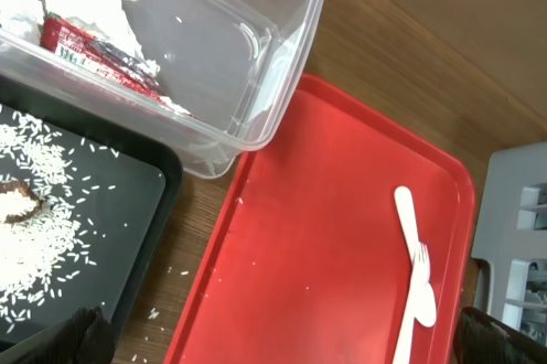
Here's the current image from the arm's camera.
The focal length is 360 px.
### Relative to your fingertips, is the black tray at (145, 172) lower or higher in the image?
The black tray at (145, 172) is higher in the image.

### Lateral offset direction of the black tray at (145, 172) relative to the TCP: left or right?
Left, that's it.

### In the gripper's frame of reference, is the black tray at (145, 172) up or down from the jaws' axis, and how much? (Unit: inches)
The gripper should go 1.8 inches down.

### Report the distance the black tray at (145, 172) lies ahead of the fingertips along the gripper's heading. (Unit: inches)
Around 8.8 inches forward.

